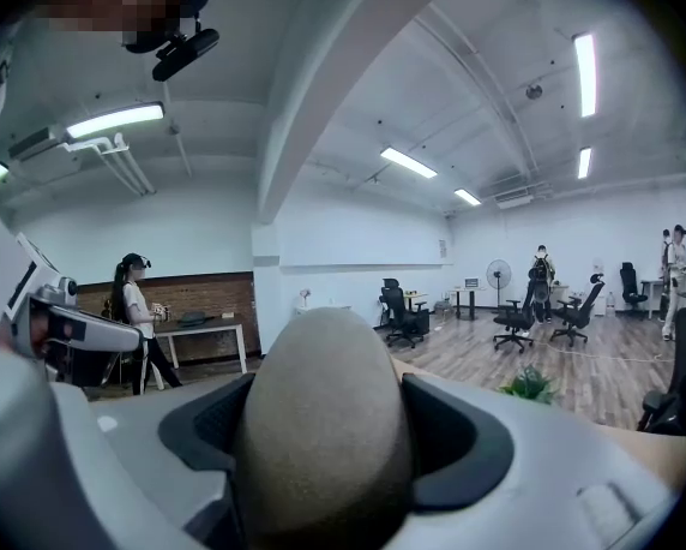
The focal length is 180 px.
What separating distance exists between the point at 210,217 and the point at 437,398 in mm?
3192

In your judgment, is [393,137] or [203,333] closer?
[203,333]

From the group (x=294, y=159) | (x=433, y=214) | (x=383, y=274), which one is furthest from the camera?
(x=433, y=214)

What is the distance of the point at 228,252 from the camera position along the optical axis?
2.441 meters

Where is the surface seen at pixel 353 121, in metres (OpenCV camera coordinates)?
(0.182, -2.176, 2.169)

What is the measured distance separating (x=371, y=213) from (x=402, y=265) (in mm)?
1487

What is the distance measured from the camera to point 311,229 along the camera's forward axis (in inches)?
124.66

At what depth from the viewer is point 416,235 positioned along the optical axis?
466.6 cm

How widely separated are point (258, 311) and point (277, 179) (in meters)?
1.913

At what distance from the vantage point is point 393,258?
4160 millimetres

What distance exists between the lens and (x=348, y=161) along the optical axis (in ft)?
9.899

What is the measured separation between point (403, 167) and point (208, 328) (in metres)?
4.223

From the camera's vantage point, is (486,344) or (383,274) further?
(383,274)

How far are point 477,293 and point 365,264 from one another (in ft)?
12.515

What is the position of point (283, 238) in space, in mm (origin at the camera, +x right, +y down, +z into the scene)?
(-987, -622, 2907)

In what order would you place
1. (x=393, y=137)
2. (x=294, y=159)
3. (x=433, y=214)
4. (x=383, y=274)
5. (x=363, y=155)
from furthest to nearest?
(x=433, y=214) > (x=383, y=274) > (x=363, y=155) > (x=393, y=137) > (x=294, y=159)

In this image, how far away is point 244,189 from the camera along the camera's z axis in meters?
2.598

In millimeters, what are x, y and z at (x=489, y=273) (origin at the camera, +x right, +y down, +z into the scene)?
(4152, -94, 4417)

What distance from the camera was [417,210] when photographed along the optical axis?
188.49 inches

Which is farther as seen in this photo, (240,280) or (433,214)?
(433,214)

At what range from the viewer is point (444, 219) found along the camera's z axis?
5528 mm

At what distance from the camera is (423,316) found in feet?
10.443

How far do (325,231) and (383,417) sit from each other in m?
3.376
